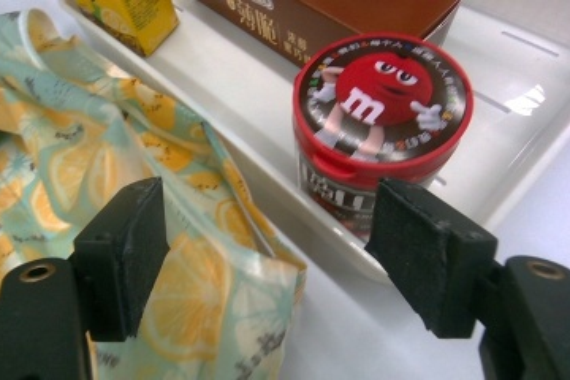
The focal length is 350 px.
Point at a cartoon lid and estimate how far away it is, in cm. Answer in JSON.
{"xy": [383, 111], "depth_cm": 12.2}
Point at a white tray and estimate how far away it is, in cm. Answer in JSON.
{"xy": [211, 67], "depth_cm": 24.8}
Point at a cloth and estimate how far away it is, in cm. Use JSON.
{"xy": [43, 130], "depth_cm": 17.4}
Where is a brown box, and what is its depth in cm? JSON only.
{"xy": [298, 26], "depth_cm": 20.0}
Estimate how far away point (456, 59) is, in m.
0.22
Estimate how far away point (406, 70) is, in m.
0.13
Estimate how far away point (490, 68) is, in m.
0.21
